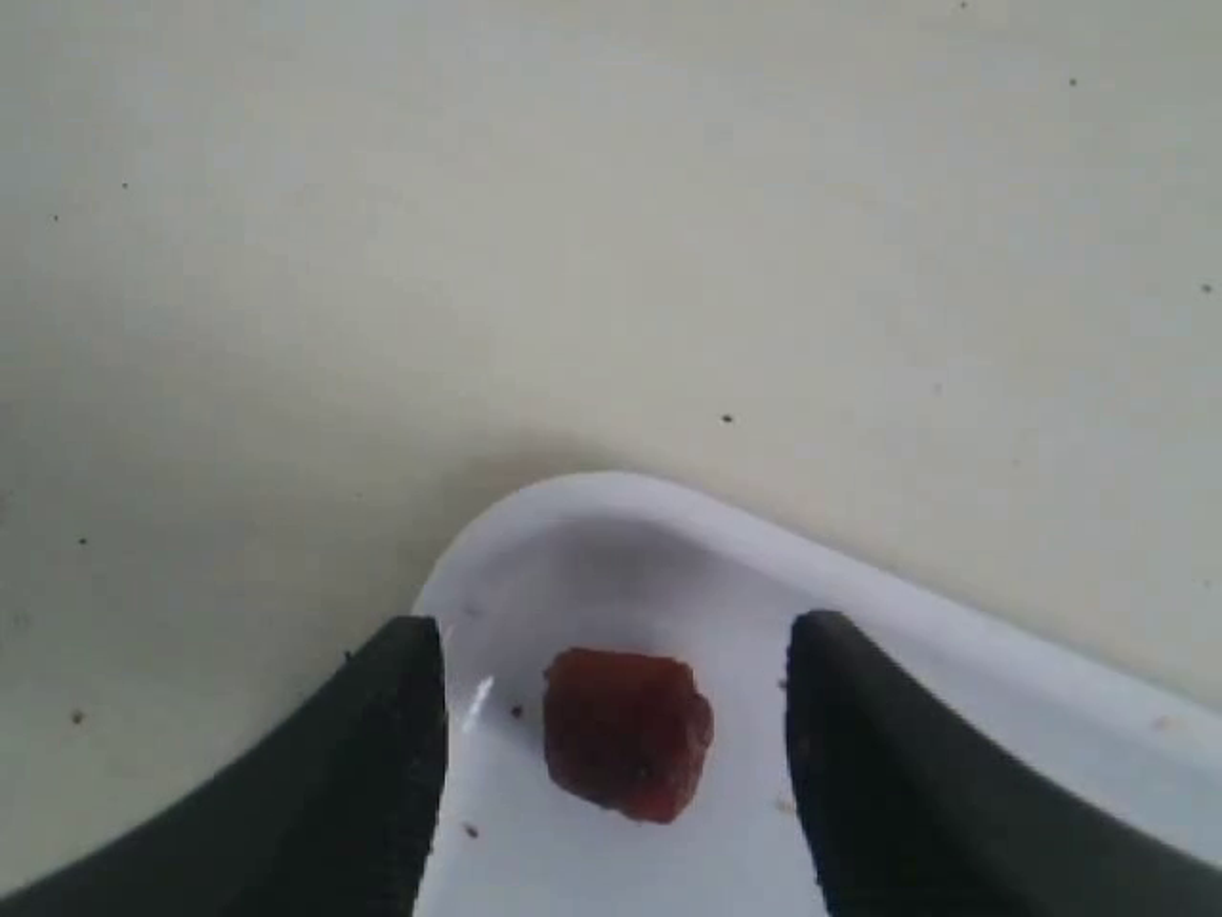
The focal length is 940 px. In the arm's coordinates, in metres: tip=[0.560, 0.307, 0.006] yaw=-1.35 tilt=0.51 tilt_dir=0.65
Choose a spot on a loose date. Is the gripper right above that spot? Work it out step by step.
Loose date: pixel (627, 734)
Spot straight below the gripper: (634, 673)
Offset right in the picture: about -0.001 m
Offset up in the picture: about -0.008 m
Picture right, in the arm's axes = (cos(yaw), sin(yaw)) = (cos(-1.35), sin(-1.35)) = (0.219, -0.976)
Picture up, in the arm's axes = (-sin(yaw), cos(yaw)) = (0.976, 0.219)
Move = offset right * picture right + offset up * picture up = -0.001 * (0.219, -0.976) + (-0.008) * (0.976, 0.219) = (-0.008, -0.001) m
Goal = tip + move = (0.560, 0.307) + (-0.008, -0.001) = (0.552, 0.306) m
Distance to move = sqrt((-0.008)^2 + (-0.001)^2) = 0.008 m
Lined up (within 0.02 m)? 0.008 < 0.02, so yes
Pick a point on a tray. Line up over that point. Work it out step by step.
Tray: pixel (575, 514)
Spot straight below the gripper: (634, 673)
Offset right in the picture: about -0.012 m
Offset up in the picture: about 0.021 m
Picture right, in the arm's axes = (cos(yaw), sin(yaw)) = (cos(-1.35), sin(-1.35)) = (0.219, -0.976)
Picture up, in the arm's axes = (-sin(yaw), cos(yaw)) = (0.976, 0.219)
Move = offset right * picture right + offset up * picture up = -0.012 * (0.219, -0.976) + 0.021 * (0.976, 0.219) = (0.018, 0.016) m
Goal = tip + move = (0.560, 0.307) + (0.018, 0.016) = (0.578, 0.323) m
Distance to move = sqrt(0.018^2 + 0.016^2) = 0.024 m
Lined up before the move (within 0.02 m)? 0.024 >= 0.02, so no
